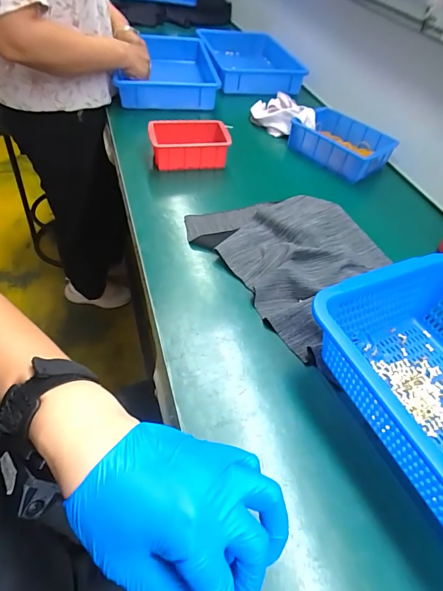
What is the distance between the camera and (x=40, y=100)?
0.763 meters

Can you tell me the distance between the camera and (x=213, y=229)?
569mm

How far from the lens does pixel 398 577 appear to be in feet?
1.003

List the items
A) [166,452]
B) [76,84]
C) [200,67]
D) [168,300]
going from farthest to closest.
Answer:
[200,67] → [76,84] → [168,300] → [166,452]

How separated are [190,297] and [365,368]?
0.241m

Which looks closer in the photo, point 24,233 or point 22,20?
point 22,20

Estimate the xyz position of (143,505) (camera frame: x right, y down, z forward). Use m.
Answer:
(-0.044, 0.118, 0.201)

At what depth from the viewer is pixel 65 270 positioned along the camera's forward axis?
156.8 cm

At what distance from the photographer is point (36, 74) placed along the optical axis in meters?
0.740

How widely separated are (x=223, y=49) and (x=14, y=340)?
1.187 metres

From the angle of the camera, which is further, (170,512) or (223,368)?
(223,368)

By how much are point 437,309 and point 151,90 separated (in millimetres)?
734

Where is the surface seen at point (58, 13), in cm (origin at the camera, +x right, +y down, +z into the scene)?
(-31.1, -53.8, 68.3)

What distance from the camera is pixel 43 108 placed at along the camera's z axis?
780mm

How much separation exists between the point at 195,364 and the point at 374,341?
0.231 metres

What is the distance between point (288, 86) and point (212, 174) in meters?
0.488

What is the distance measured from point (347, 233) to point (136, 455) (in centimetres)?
47.7

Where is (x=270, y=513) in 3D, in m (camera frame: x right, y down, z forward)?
(0.031, 0.139, 0.227)

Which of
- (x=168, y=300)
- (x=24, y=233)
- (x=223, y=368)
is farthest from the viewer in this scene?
(x=24, y=233)

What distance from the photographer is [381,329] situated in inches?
18.43

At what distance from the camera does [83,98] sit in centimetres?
77.5

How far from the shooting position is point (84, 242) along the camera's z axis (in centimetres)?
153.6
